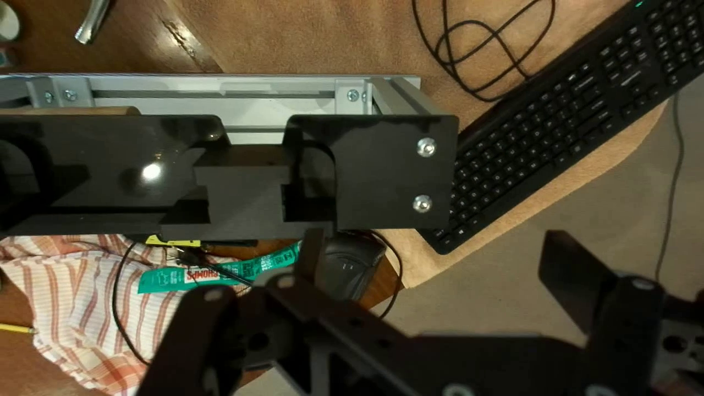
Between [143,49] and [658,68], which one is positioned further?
[658,68]

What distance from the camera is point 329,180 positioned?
26.2cm

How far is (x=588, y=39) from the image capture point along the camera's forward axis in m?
0.49

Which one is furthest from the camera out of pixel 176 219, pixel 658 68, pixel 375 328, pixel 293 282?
pixel 658 68

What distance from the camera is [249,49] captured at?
485 millimetres

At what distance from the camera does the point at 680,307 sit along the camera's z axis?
11.3cm

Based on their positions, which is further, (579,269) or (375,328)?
(579,269)

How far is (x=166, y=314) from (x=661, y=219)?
169.5cm

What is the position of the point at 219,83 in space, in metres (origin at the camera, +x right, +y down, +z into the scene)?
(-0.157, -0.134, 0.465)

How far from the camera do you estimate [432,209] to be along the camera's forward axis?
0.28 m

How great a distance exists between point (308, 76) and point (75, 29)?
0.27 m

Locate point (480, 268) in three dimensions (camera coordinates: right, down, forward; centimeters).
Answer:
(47.0, 26.0, 151.5)

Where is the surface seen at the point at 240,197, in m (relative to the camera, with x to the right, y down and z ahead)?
(-0.064, -0.001, 0.224)

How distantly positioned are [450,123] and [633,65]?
0.40 meters

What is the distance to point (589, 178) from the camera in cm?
58.6

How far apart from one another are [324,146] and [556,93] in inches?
15.09

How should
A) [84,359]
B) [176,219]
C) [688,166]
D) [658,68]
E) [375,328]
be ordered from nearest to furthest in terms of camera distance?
[375,328]
[176,219]
[658,68]
[84,359]
[688,166]

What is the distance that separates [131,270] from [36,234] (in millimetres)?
308

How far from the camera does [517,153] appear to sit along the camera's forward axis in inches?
21.29

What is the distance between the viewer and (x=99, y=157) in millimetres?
256

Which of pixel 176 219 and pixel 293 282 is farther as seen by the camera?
pixel 176 219

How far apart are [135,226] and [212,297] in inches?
7.81

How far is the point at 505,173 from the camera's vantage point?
552 mm
